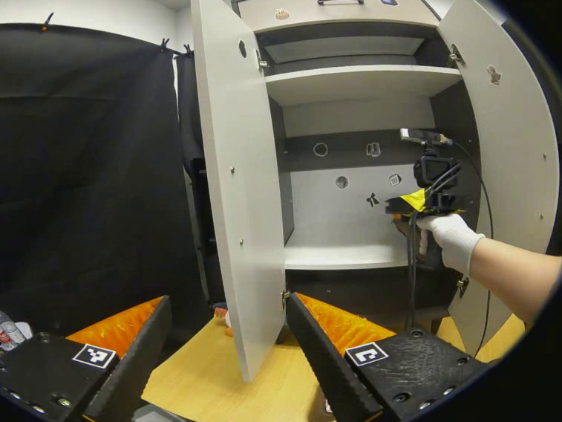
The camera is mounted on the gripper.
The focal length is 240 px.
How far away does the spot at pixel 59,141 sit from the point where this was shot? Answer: Looks like 0.484 metres.
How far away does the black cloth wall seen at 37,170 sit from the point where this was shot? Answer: Looks like 0.433 metres.
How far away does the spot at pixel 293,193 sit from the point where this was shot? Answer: Looks like 0.710 metres.
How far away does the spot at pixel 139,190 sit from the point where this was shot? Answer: Looks like 0.815 metres.
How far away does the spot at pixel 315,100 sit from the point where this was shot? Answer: Looks like 0.608 metres.
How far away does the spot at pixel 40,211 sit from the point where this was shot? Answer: Looks like 0.461 metres.
